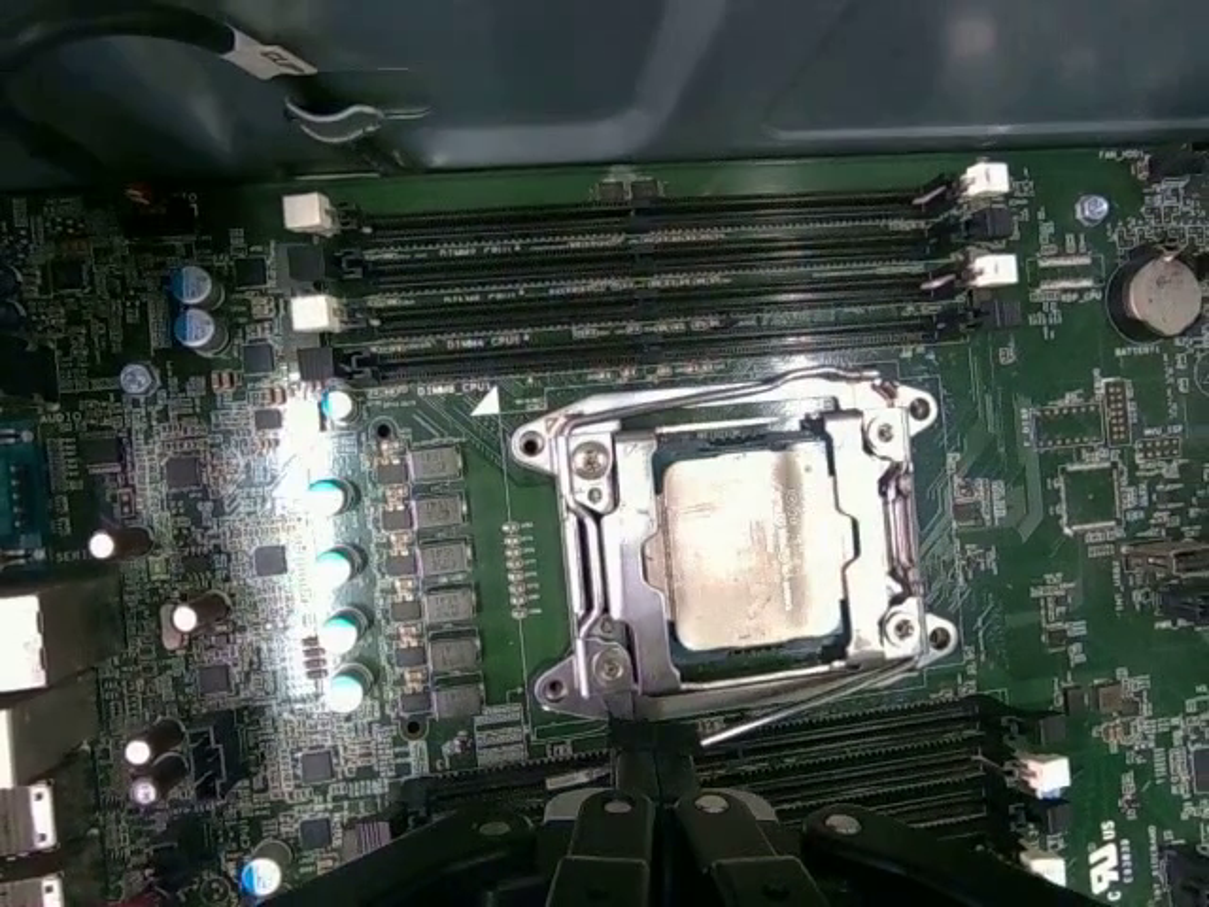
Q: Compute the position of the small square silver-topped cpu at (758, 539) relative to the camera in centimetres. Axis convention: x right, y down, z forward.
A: (3.6, 1.7, 17.0)
